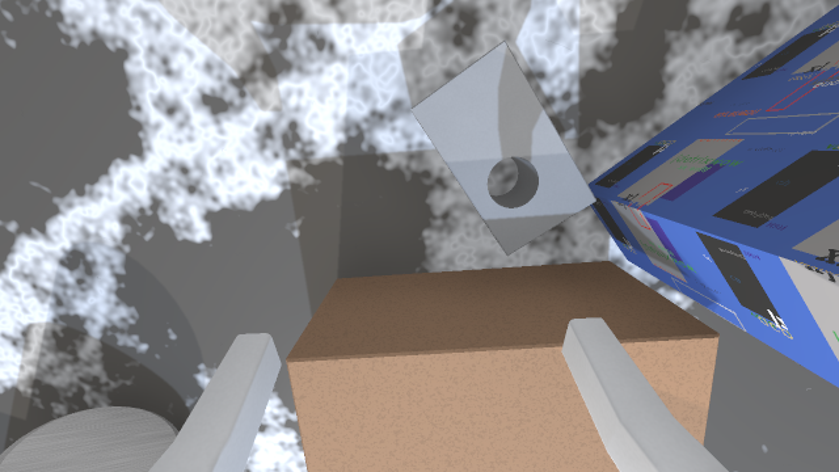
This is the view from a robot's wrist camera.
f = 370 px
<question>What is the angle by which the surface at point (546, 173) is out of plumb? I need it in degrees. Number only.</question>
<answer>88</answer>
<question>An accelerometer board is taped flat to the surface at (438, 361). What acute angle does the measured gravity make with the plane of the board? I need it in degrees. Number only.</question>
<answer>90</answer>
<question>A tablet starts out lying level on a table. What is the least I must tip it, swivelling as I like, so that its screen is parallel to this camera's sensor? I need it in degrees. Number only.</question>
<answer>15</answer>
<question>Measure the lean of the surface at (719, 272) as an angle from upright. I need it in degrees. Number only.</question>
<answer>0</answer>
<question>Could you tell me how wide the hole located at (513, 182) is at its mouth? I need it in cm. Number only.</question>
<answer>2</answer>
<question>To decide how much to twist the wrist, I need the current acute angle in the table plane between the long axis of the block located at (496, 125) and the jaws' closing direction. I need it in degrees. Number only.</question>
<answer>58</answer>
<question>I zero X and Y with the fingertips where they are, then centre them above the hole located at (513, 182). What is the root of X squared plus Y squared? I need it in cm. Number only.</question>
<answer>5</answer>
